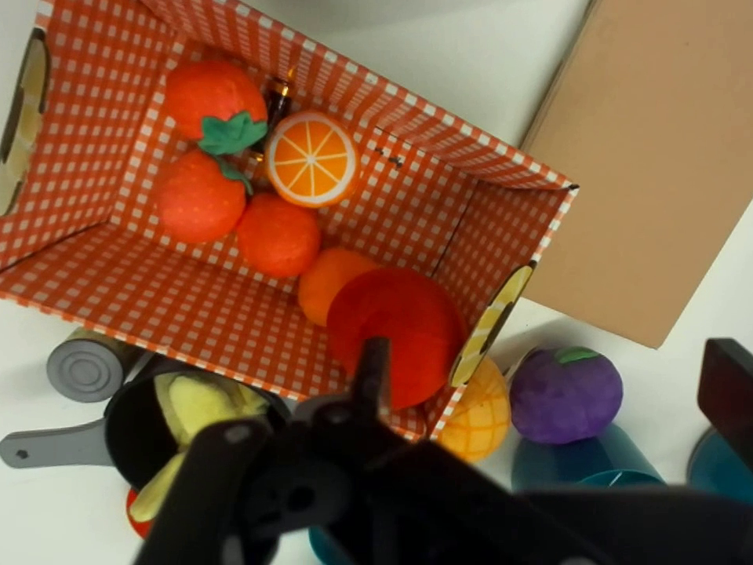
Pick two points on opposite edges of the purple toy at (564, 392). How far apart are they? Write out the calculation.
Real size ~ 7.0 cm
Edge pixels: (563, 346), (567, 444)
Size in the image = sqrt((567 - 563)**2 + (444 - 346)**2) = 98 px
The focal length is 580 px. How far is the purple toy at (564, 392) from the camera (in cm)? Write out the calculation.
Distance = focal length * real size / size in the image = 580 * 7.0 / 98 = 41.4 cm
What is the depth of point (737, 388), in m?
0.138
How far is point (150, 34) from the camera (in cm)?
31.6
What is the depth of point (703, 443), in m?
0.507
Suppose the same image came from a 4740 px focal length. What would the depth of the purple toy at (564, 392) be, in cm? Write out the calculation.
Distance = focal length * real size / size in the image = 4740 * 7.0 / 98 = 338.6 cm
